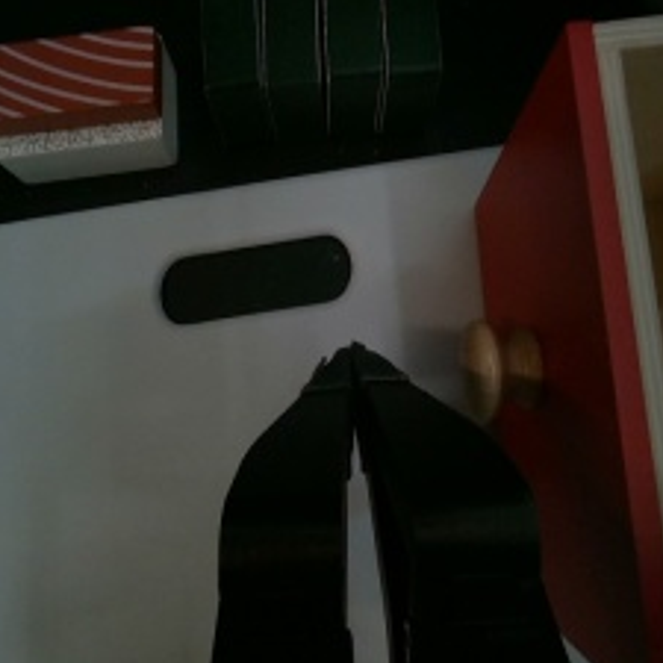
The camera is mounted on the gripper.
Prompt: Checking: how far is the white board at column 128, row 325 from my camera right now?
Response: 182 mm.

Prompt: closer one? point column 322, row 390 / point column 425, row 190
Response: Point column 322, row 390.

Prompt: Quick one: depth of point column 107, row 558?
Response: 172 mm.

